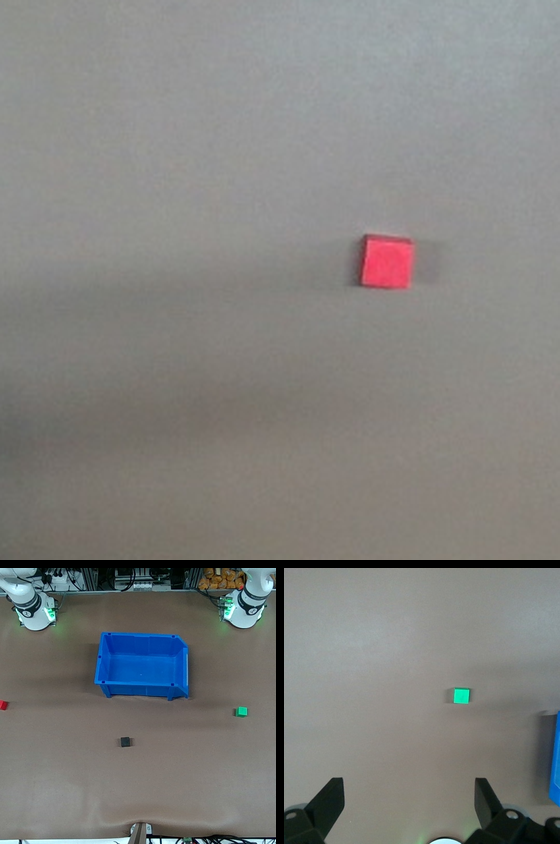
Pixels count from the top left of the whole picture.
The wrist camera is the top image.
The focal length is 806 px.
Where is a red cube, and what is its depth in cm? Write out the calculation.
Location: (382, 262)
Edges: (361, 260), (414, 265)
Span in pixels = √((414 − 361)² + (265 − 260)²) = 53 px
Real span ≈ 3.9 cm
Distance = focal length × real span ÷ span in pixels = 806 × 3.9 ÷ 53 = 59.3 cm
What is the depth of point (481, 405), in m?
0.67
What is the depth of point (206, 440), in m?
0.68
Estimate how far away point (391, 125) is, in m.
0.62
